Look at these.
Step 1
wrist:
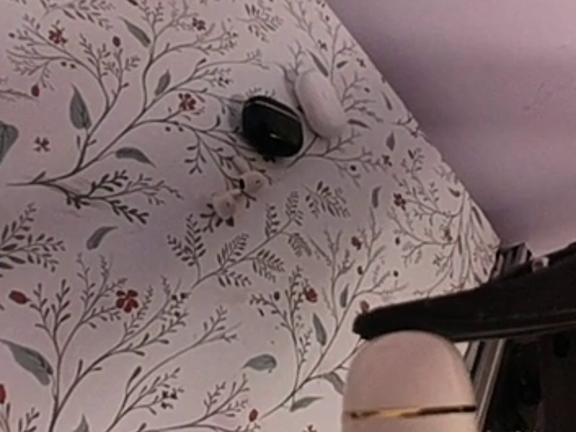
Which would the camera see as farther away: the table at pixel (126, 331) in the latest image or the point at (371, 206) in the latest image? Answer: the point at (371, 206) in the latest image
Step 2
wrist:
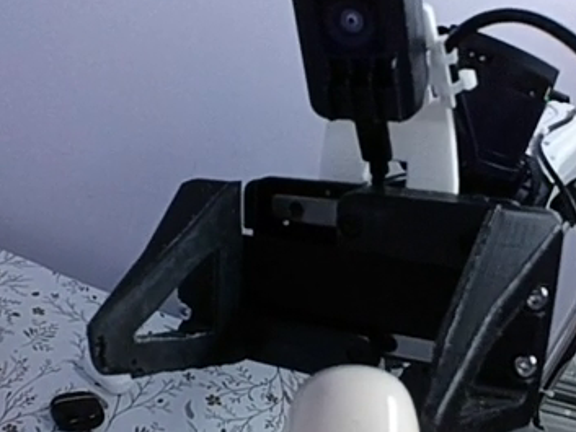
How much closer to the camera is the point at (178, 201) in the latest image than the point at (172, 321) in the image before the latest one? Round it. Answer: 0.13 meters
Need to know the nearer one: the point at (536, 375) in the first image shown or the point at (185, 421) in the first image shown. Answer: the point at (185, 421) in the first image shown
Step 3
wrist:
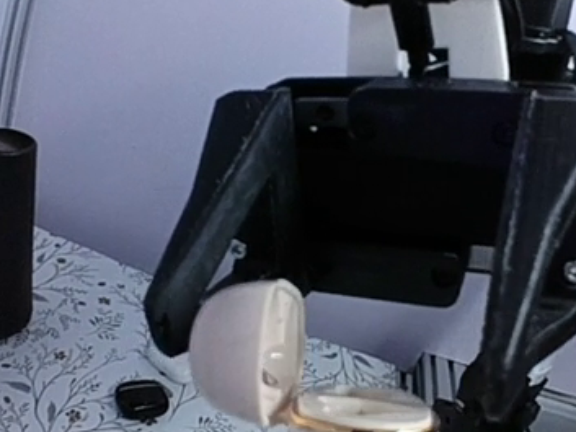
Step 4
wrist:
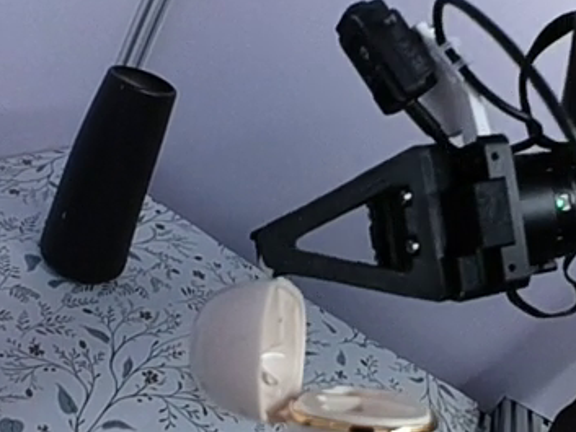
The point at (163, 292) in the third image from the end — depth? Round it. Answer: about 0.16 meters
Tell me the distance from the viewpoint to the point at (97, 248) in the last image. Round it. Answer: about 0.54 meters
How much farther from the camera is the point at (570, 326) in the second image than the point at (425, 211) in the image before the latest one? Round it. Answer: 0.59 meters
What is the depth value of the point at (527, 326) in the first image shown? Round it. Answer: about 0.10 meters
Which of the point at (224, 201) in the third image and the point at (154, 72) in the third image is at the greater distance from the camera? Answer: the point at (154, 72) in the third image
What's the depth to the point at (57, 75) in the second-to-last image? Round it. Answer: about 0.77 meters
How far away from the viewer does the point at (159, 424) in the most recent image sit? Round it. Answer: about 0.43 meters
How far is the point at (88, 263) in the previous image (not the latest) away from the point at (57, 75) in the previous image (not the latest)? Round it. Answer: about 0.28 meters
